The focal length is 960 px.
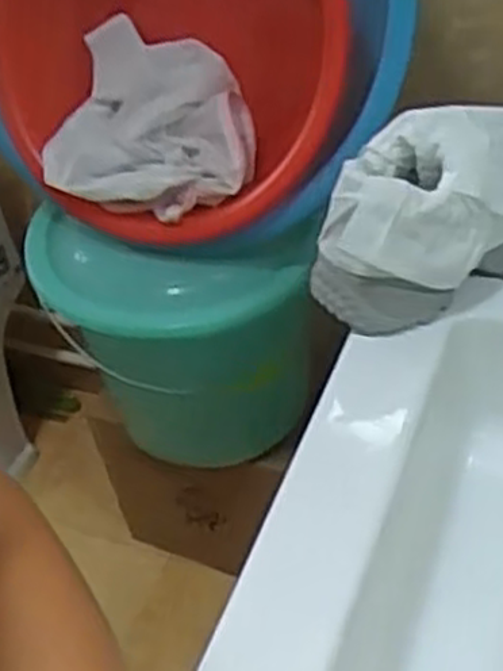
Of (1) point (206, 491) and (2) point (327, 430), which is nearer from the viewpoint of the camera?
(2) point (327, 430)

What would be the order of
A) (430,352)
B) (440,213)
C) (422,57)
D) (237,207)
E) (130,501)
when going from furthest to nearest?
(130,501) → (422,57) → (237,207) → (430,352) → (440,213)

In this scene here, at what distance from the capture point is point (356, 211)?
0.70 m

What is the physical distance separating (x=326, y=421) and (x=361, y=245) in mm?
182

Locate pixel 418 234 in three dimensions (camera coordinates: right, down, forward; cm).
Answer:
(12.1, -7.3, 70.3)

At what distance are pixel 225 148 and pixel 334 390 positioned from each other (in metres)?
0.31

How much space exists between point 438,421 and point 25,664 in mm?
492

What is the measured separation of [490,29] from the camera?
1.00m

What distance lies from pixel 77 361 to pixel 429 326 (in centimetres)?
96.5

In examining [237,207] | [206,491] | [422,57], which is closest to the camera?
[237,207]

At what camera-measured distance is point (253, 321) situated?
3.466ft

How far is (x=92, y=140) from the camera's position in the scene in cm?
99.4

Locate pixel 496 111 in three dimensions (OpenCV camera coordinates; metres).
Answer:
(0.187, -0.170, 0.743)

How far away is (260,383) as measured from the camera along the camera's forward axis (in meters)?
1.13

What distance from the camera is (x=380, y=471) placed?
81.4 cm

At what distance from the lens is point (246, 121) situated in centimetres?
100.8

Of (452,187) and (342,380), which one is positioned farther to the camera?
(342,380)

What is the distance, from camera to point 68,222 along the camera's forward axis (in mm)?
1042

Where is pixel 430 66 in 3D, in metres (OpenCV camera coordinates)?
(0.201, -0.301, 1.095)

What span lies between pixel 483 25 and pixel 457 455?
46.3cm

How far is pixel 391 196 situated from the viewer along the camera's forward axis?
691mm

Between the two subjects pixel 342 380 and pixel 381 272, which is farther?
pixel 342 380

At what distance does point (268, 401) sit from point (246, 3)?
45.4 cm
